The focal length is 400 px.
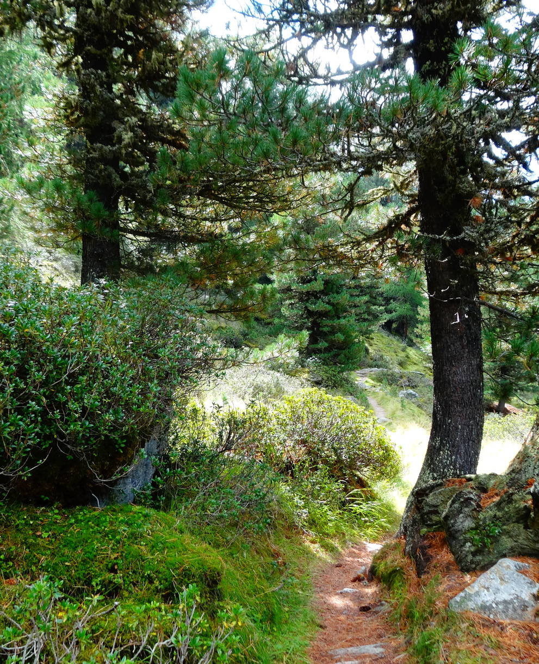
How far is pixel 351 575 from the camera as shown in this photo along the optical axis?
494 centimetres

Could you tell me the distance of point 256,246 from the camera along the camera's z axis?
588 cm

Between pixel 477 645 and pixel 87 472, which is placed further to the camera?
pixel 87 472

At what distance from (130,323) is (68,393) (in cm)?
92

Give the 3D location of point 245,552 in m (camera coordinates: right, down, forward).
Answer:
(-0.24, 2.16, 3.93)

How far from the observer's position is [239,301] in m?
6.06

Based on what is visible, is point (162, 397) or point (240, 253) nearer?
point (162, 397)

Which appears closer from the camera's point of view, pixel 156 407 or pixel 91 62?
pixel 156 407

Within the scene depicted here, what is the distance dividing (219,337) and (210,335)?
36.2 ft

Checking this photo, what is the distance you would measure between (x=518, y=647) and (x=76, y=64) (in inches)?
305

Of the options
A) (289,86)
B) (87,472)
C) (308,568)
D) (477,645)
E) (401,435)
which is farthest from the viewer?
(401,435)

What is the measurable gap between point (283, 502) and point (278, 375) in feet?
22.6

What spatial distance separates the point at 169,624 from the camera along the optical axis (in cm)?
220

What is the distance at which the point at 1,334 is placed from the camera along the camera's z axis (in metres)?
2.71

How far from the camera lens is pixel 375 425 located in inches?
305

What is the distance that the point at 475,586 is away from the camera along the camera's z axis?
275 cm

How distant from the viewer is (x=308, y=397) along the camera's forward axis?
24.1ft

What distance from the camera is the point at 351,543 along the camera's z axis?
19.4ft

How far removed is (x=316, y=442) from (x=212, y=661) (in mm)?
4879

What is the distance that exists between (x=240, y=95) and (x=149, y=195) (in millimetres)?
1969

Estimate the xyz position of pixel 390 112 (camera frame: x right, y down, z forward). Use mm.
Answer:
(1090, -1979, 3635)

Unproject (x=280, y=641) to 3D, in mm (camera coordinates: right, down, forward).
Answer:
(89, 2415, 3141)

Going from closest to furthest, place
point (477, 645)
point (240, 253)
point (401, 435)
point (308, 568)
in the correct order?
point (477, 645) < point (308, 568) < point (240, 253) < point (401, 435)
